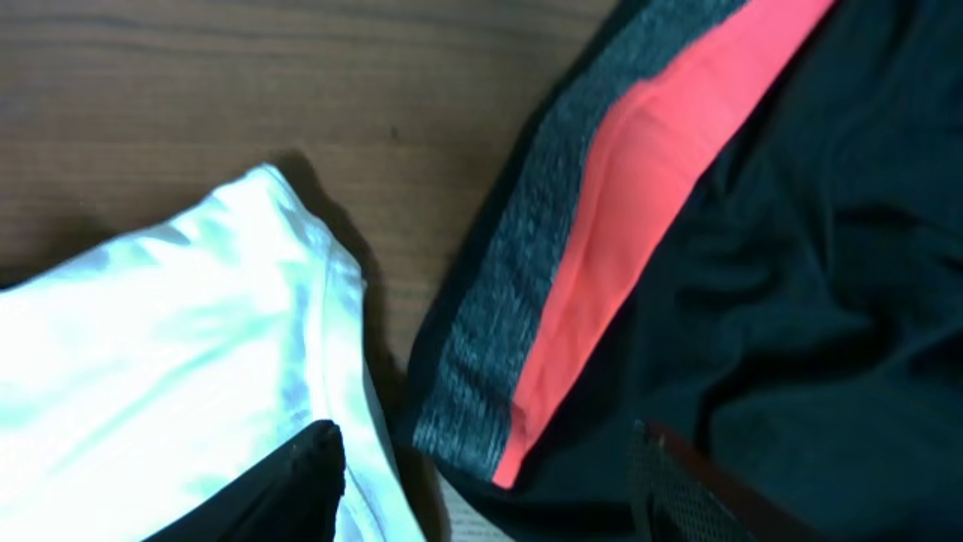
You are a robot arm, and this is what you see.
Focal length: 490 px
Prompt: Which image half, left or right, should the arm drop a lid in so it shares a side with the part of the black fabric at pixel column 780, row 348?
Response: Right

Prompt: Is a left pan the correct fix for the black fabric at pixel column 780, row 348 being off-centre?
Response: No

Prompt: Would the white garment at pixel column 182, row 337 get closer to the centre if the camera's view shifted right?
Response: No

